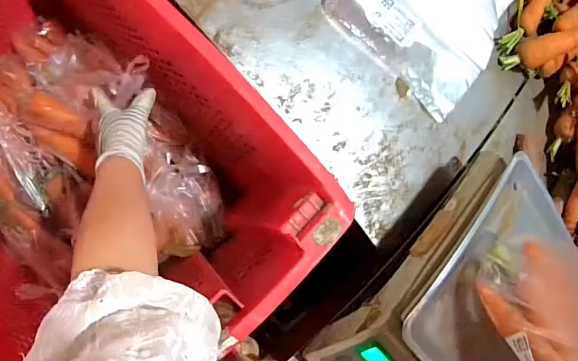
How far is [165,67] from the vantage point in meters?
0.517

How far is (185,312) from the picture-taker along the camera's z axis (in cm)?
30.0

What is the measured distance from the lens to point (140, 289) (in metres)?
0.262

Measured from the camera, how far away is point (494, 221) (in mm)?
421

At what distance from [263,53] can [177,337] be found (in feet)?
1.089

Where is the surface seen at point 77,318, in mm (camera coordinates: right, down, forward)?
(-127, 88, 232)

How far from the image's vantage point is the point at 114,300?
0.806 feet

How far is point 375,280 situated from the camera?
501mm

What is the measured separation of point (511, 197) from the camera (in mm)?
433

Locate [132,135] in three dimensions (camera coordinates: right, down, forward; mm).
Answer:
(-182, -52, 475)

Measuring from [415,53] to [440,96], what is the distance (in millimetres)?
69

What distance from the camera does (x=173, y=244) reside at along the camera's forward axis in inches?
24.59

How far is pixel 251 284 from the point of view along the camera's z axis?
48.5 cm

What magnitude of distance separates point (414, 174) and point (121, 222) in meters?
0.350

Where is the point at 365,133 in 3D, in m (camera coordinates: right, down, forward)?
(0.092, -0.054, 0.503)
